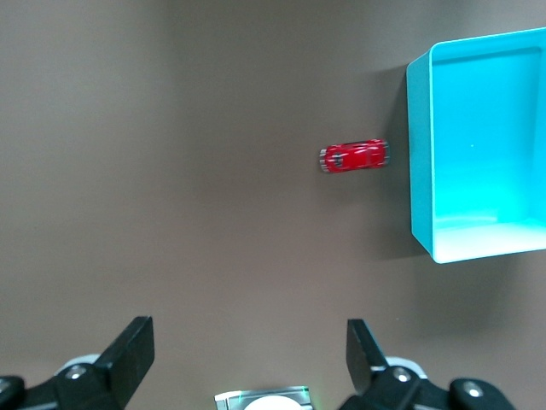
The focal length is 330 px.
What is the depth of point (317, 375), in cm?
68.2
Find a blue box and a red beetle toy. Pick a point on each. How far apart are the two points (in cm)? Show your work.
Blue box: at (476, 90), depth: about 55.1 cm
Red beetle toy: at (372, 153), depth: about 54.6 cm
Offset in the image plane: about 20.8 cm
Depth offset = 55.1 - 54.6 = 0.5 cm
Total distance = sqrt(offset in the image plane^2 + depth offset^2) = sqrt(20.8^2 + 0.5^2) = 20.8 cm
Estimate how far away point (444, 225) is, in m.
0.608
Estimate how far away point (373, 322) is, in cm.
65.5
